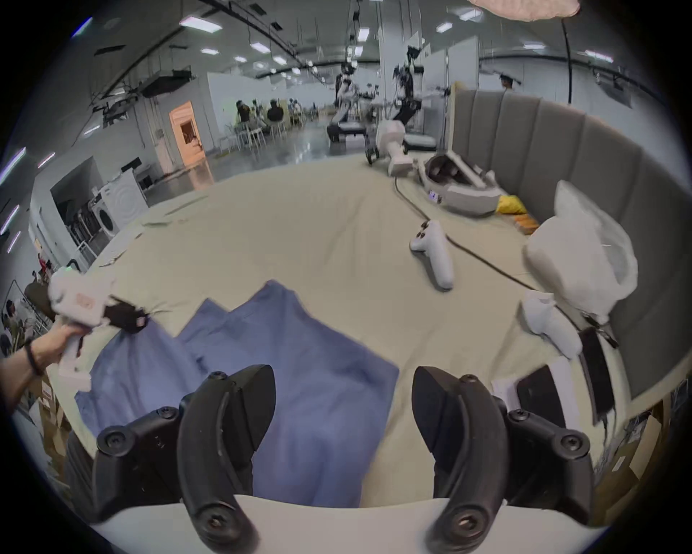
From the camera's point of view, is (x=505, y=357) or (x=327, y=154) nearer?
(x=505, y=357)

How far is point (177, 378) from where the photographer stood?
0.202 m

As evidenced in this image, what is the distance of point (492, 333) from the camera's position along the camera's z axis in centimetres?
22.8

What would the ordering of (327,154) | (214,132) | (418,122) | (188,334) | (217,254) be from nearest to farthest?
(188,334) → (217,254) → (327,154) → (418,122) → (214,132)

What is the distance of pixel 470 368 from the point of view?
0.666 ft

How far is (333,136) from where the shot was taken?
3203 millimetres

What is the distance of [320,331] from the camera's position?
249mm

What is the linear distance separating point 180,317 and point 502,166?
93.3 centimetres

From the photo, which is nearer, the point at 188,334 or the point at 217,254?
the point at 188,334

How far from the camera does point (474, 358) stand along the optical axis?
0.211 metres

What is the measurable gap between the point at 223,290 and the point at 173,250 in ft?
0.977

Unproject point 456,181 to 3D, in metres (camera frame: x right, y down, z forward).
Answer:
(0.340, -0.298, 0.530)

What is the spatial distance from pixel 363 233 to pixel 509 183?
0.525 meters

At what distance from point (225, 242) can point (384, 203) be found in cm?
39.5

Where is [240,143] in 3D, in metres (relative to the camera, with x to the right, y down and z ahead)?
(-2.959, -3.759, 4.441)

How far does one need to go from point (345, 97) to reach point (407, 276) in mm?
4034

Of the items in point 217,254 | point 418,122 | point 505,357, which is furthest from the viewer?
point 418,122

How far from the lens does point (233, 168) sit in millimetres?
3076

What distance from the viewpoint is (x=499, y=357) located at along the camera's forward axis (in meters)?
0.204

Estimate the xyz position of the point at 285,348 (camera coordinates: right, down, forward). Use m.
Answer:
(-0.075, 0.087, 0.235)

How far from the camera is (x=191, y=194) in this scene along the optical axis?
30.62 inches

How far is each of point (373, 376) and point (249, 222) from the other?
0.454 m
